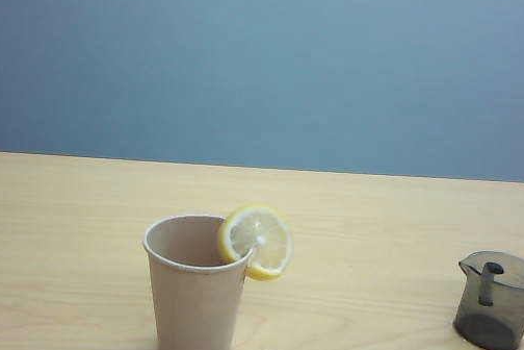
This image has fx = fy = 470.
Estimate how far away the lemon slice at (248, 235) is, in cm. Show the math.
Actual span ≈ 5.2 cm
Edge pixels: (225, 219), (288, 263)
Span in pixels = √((288 - 225)² + (263 - 219)²) = 77 px
Distance = focal length × actual span / span in pixels = 470 × 5.2 / 77 = 31.7 cm
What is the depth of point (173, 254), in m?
0.348
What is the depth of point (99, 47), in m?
0.662
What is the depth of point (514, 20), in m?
0.656
